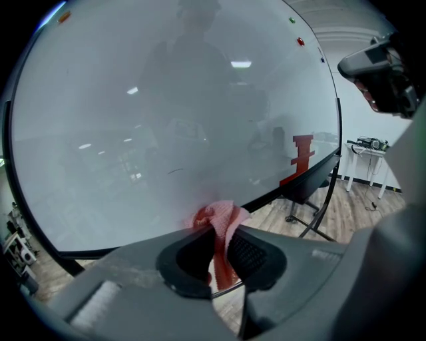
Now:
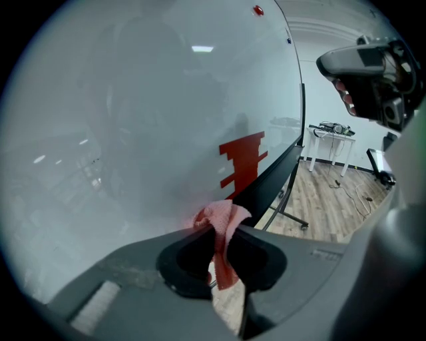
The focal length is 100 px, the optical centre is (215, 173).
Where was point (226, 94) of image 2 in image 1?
[296, 109]
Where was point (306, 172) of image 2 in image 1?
[343, 191]
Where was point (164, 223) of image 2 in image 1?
[264, 175]
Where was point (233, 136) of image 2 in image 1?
[298, 133]
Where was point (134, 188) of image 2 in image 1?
[261, 145]
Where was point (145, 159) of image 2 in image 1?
[269, 131]
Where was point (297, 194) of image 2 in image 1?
[332, 214]
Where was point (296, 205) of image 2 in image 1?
[330, 225]
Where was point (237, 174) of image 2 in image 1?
[298, 160]
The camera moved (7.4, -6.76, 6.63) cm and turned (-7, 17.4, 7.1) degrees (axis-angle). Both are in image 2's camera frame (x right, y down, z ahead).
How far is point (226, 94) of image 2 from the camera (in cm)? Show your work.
In image 1: (296, 109)
Lens distortion: too large to triangulate
Depth by eye ≈ 8.7 cm
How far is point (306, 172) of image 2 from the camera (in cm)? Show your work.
In image 1: (343, 191)
Lens distortion: too large to triangulate
Depth by eye ≈ 149.3 cm
